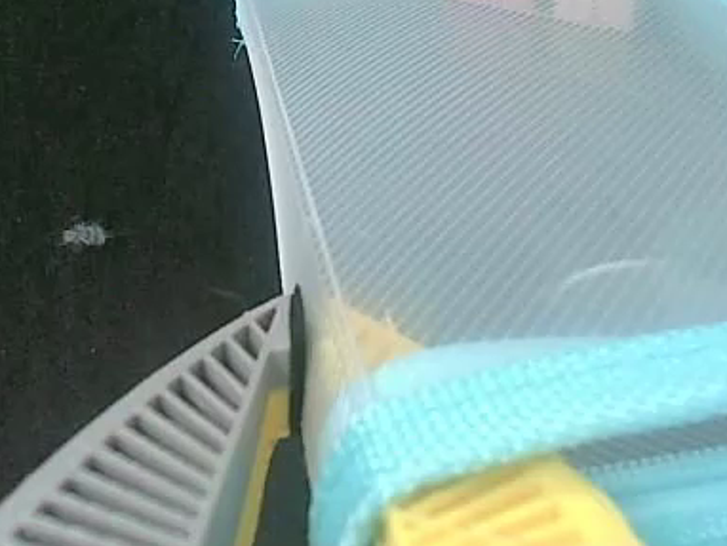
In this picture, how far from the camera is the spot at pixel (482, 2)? around 10.0 in
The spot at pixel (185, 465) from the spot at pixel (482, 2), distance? around 7.7 in
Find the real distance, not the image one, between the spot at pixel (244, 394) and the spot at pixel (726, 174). around 5.2 in
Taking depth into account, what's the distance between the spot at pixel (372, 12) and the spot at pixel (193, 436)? around 7.0 in
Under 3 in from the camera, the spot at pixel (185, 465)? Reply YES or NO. NO
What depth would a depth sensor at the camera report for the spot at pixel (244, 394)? around 4.4 in
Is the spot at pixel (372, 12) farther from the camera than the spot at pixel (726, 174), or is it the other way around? the spot at pixel (372, 12)
